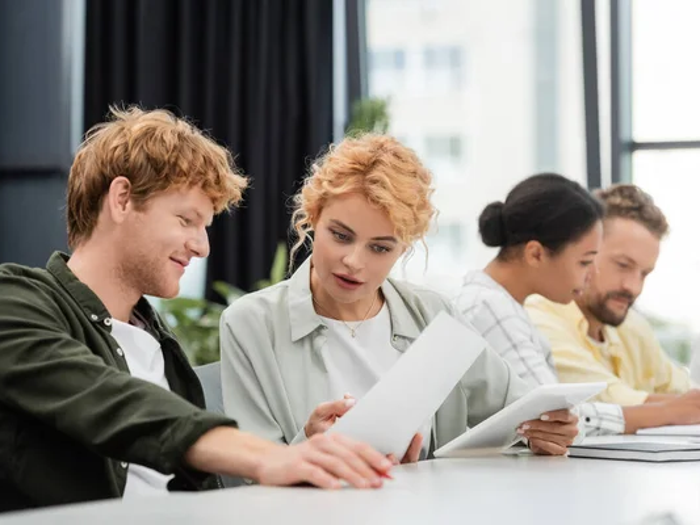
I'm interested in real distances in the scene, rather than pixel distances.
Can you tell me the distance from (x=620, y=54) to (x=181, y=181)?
4033 mm

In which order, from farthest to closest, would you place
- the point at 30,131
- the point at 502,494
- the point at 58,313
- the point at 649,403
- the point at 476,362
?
the point at 30,131
the point at 649,403
the point at 476,362
the point at 58,313
the point at 502,494

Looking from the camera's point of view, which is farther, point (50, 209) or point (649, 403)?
point (50, 209)

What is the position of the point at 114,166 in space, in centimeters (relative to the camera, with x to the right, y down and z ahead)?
(-41, -17, 195)

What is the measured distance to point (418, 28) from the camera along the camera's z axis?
5911 mm

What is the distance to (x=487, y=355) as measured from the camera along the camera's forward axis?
7.35 ft

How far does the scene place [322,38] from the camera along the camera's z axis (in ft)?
19.4

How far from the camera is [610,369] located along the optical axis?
343 cm

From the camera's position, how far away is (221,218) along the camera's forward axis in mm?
5928

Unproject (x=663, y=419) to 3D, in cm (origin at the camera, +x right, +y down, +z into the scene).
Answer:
(79, 40, 278)

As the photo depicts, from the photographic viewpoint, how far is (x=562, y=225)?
3032 millimetres

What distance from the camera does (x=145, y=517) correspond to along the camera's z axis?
3.77 ft

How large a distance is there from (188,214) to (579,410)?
1113 mm

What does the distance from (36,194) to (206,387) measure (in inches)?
133

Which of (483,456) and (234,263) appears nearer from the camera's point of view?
(483,456)

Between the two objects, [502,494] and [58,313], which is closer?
[502,494]

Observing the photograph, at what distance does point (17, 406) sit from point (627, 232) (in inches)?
95.0

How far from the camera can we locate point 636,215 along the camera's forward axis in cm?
358

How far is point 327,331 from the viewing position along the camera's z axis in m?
2.24

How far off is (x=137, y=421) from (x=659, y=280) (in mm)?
4382

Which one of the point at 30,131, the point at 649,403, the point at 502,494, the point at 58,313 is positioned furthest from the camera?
the point at 30,131

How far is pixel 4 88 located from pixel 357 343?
3.58 meters

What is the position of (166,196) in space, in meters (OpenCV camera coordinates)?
(-0.33, -0.12, 1.96)
